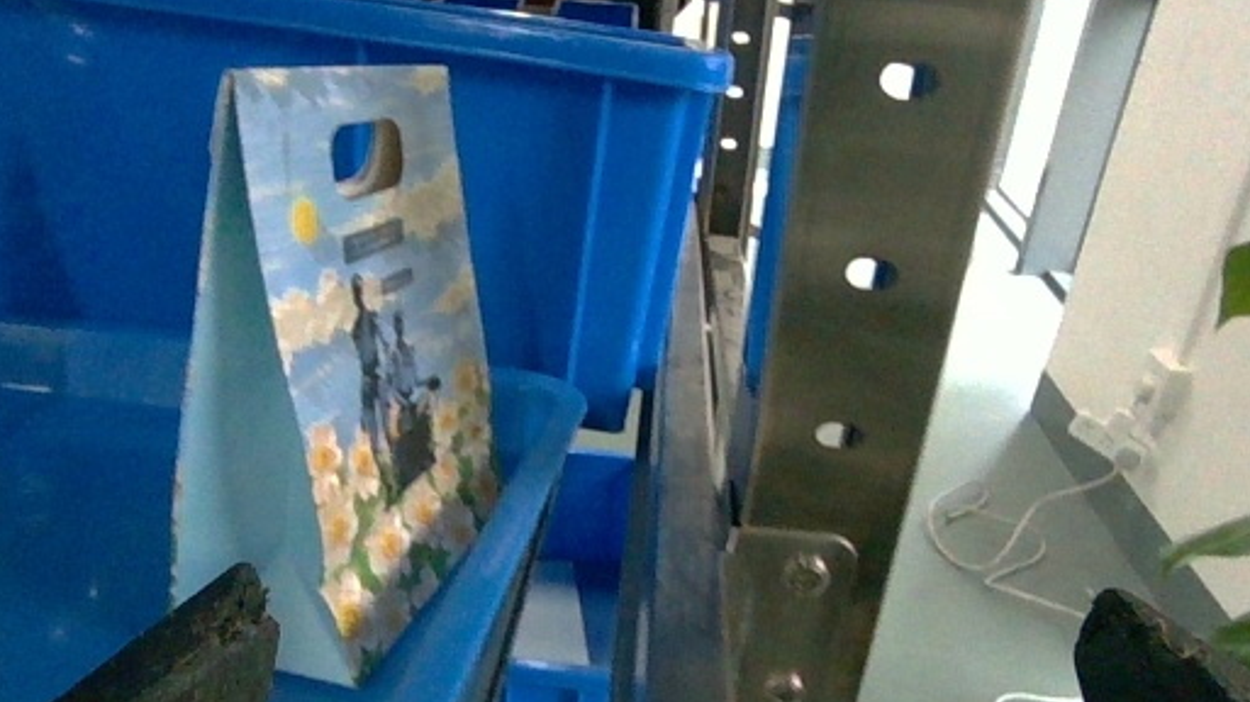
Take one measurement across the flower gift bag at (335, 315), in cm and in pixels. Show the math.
Physical size: about 15.8 cm
Edge pixels: (335, 69), (335, 681)
Size in pixels = 681 - 69 = 612 px
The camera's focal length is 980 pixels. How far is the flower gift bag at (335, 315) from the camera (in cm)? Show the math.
Distance = focal length * physical size / size in pixels = 980 * 15.8 / 612 = 25.3 cm
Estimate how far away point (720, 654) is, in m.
0.25
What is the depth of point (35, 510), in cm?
33.6
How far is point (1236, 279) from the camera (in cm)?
84.5
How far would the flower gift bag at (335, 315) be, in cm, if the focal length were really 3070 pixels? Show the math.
Distance = focal length * physical size / size in pixels = 3070 * 15.8 / 612 = 79.3 cm
